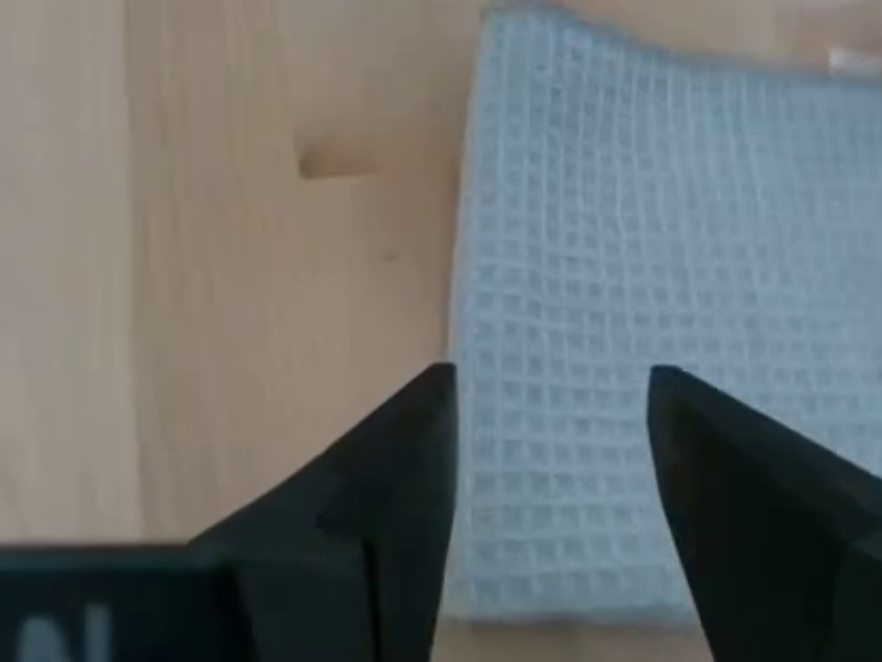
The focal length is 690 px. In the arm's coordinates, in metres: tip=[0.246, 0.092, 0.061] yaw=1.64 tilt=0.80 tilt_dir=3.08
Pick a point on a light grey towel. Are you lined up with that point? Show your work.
Light grey towel: pixel (744, 223)
Spot straight below the gripper: (501, 469)
Offset right in the picture ≈ 0.081 m
Offset up in the picture ≈ 0.084 m
Picture right, in the arm's axes = (cos(yaw), sin(yaw)) = (cos(1.64), sin(1.64)) = (-0.069, 0.998)
Picture up, in the arm's axes = (-sin(yaw), cos(yaw)) = (-0.998, -0.069)
Move = offset right · picture right + offset up · picture up = 0.081 · (-0.069, 0.998) + 0.084 · (-0.998, -0.069) = (-0.089, 0.075) m
New position = tip + move = (0.246, 0.092) + (-0.089, 0.075) = (0.157, 0.167) m
Distance to move = √((-0.089)² + 0.075²) = 0.116 m
Lined up (within 0.02 m)? 0.116 ≥ 0.02, so no
